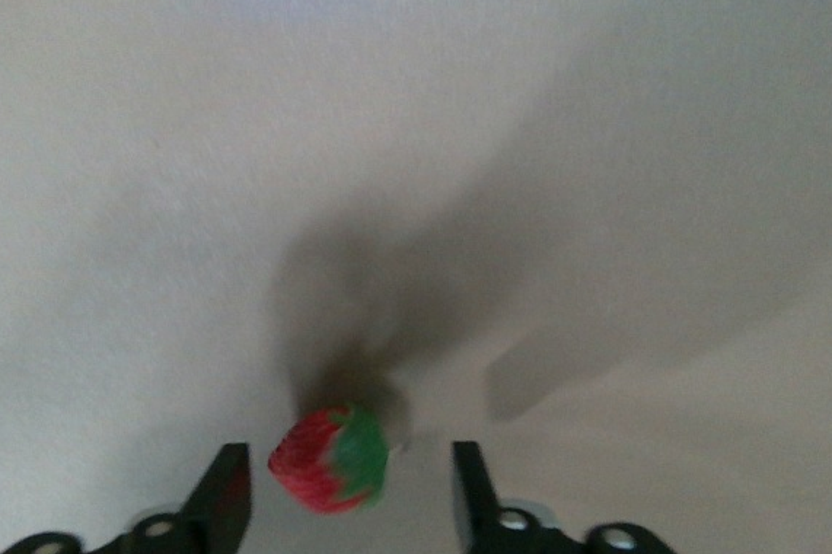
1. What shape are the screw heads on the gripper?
Round
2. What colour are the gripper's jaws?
Black
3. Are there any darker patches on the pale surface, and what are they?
Yes, there are soft grey shadows spread across it.
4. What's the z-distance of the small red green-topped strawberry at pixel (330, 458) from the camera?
14.9 centimetres.
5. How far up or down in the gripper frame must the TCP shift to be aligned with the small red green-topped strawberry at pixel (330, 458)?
Up: 0.9 centimetres.
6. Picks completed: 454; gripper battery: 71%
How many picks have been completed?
454 picks have been completed.
